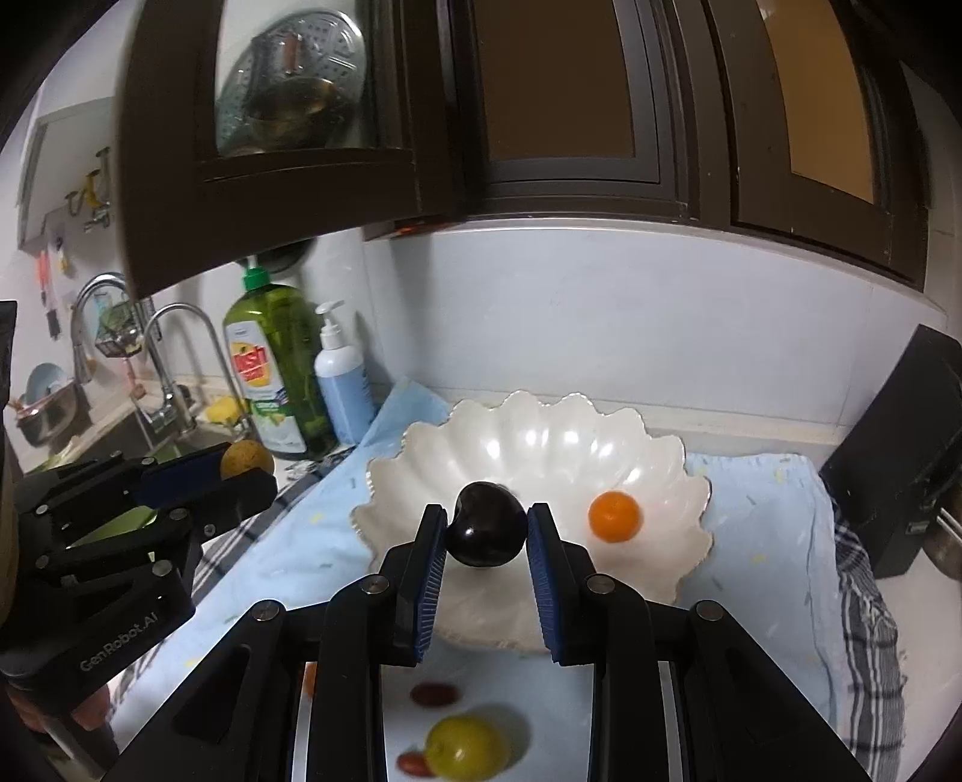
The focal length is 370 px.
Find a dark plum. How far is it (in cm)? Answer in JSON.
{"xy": [489, 533], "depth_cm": 11.0}
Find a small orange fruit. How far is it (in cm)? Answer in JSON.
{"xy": [615, 516], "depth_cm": 28.1}
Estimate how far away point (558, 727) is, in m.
0.168
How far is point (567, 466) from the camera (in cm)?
37.2
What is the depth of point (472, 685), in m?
0.201
